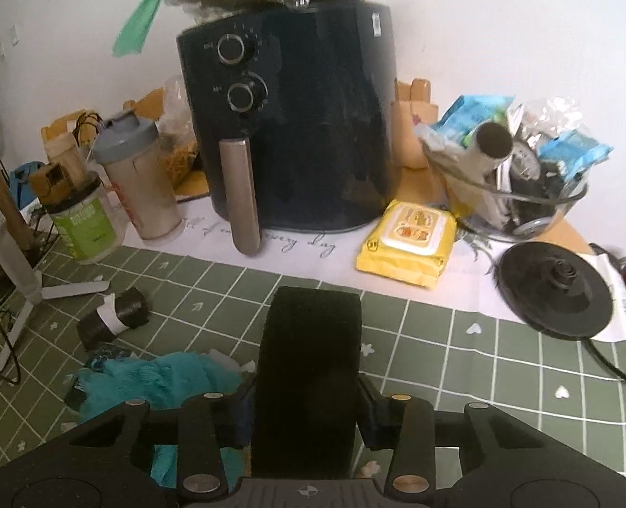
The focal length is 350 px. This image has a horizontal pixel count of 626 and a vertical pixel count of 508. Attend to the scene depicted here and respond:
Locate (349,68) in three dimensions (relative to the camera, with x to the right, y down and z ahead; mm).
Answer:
(38, -195, 336)

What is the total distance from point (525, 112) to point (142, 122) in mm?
534

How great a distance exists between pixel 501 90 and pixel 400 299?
18.58 inches

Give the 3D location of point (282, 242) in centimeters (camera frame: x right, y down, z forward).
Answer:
(-4.0, -1.5, 45.9)

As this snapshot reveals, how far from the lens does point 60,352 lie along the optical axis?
34.6cm

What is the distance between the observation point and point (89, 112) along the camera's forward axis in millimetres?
1009

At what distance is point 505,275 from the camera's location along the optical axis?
14.06 inches

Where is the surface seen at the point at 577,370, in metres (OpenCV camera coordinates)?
(0.257, 0.102, 0.261)

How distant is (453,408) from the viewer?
25.7 cm

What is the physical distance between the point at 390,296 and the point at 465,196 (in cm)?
15.2

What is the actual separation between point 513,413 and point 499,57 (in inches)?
22.85

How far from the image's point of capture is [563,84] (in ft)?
1.558

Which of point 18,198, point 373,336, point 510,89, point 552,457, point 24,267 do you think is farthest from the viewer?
point 18,198

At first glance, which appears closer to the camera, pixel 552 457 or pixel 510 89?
pixel 552 457

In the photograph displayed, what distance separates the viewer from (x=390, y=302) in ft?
1.176

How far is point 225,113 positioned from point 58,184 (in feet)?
0.873

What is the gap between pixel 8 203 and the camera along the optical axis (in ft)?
1.544

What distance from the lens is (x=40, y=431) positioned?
10.22 inches

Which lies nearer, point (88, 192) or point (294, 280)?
point (294, 280)

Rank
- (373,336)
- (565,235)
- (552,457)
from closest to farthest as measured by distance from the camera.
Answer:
(552,457) < (373,336) < (565,235)

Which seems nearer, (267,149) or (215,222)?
(267,149)

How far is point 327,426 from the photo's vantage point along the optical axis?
0.104 meters

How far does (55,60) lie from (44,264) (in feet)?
3.219
